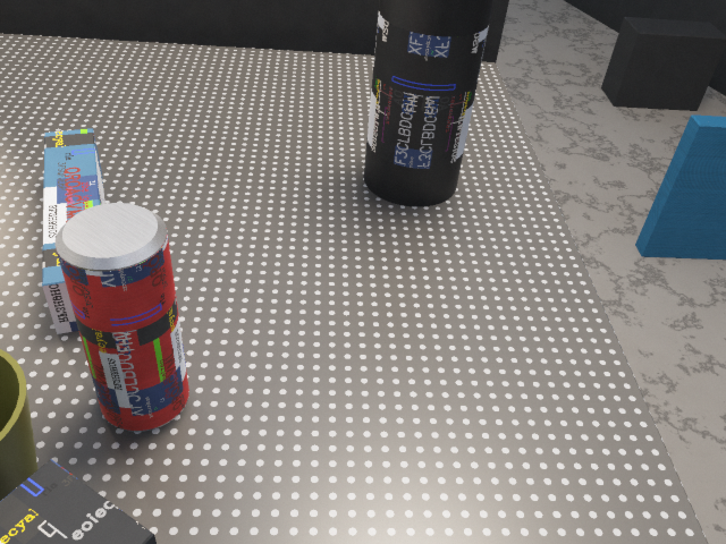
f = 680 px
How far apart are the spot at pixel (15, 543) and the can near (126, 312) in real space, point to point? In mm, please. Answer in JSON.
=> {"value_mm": 114}
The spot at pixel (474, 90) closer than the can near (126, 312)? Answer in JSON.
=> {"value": false}
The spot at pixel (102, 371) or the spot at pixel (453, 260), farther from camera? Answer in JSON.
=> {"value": "spot at pixel (453, 260)"}
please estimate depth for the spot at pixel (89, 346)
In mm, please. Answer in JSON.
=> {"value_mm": 360}
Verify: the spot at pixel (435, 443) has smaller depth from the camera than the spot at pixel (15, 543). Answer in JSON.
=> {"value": false}
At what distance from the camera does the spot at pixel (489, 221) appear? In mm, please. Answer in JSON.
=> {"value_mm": 598}
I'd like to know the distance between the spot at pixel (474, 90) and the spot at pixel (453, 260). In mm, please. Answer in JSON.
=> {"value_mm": 142}
